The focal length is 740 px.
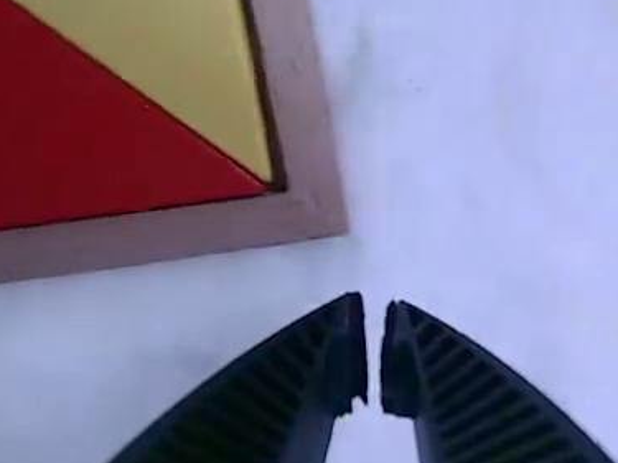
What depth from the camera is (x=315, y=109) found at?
137 millimetres

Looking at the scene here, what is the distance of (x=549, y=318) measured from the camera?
14.7cm

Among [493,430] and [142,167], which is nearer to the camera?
[493,430]

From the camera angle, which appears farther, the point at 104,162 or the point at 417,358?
the point at 104,162

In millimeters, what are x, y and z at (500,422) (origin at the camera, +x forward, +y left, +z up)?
(97, -25, -25)

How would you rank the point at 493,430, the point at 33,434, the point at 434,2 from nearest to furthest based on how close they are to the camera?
the point at 493,430, the point at 434,2, the point at 33,434

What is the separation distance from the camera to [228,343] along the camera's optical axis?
0.15 metres

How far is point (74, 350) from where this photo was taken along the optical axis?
154 mm

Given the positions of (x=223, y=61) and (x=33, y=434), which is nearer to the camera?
(x=223, y=61)

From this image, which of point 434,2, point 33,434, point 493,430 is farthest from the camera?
point 33,434

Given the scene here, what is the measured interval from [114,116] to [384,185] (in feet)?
0.17

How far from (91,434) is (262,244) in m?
0.05

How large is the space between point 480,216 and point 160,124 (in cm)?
6.2

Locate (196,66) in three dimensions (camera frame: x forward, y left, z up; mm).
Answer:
(134, 20, 29)

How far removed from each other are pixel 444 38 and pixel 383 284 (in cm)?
4.9

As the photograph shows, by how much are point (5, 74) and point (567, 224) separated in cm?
10.6

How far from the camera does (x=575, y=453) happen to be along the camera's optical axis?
0.296 feet

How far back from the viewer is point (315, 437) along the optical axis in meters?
0.11

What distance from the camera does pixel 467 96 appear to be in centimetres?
13.7

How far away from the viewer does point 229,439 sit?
0.10m

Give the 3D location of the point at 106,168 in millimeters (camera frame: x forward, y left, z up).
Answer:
(139, 36, 11)

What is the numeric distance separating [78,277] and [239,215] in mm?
35

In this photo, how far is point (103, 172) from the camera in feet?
0.46
